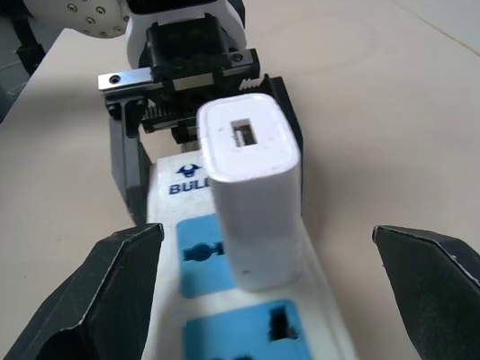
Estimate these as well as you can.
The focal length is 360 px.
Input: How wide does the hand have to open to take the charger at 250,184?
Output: 2.3 centimetres.
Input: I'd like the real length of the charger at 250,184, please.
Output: 6.1 centimetres.
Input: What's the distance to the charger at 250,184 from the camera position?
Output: 8.9 centimetres.
